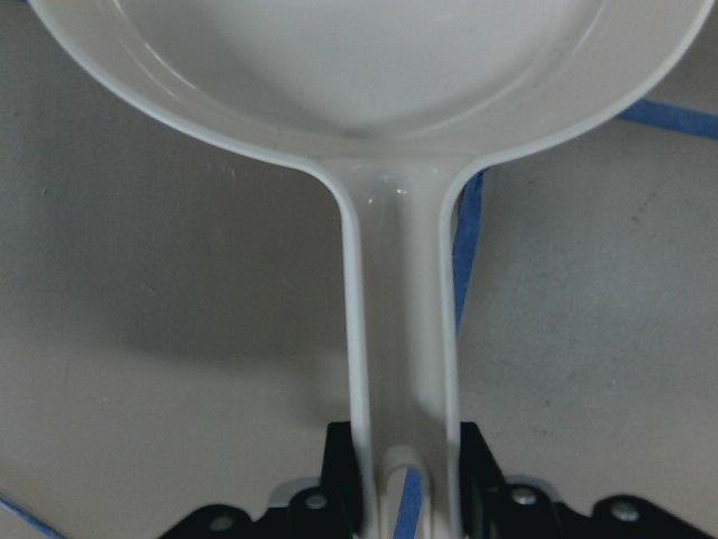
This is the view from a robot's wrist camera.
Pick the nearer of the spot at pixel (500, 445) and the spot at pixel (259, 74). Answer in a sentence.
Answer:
Between the spot at pixel (500, 445) and the spot at pixel (259, 74), the one more in the foreground is the spot at pixel (259, 74).
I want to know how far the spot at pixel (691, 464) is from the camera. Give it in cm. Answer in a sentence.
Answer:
Looking through the camera, the spot at pixel (691, 464) is about 25.2cm away.
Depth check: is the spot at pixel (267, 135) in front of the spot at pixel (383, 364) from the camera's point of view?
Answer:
No.
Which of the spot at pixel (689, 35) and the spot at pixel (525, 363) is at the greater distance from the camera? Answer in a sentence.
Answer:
In terms of distance to the camera, between the spot at pixel (689, 35) and the spot at pixel (525, 363) the larger belongs to the spot at pixel (525, 363).
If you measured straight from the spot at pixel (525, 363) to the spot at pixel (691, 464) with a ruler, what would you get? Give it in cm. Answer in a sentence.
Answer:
The distance of the spot at pixel (525, 363) from the spot at pixel (691, 464) is about 10.4cm.
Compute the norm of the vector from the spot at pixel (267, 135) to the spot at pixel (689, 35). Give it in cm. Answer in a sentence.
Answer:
Taking depth into account, the spot at pixel (267, 135) and the spot at pixel (689, 35) are 14.0cm apart.
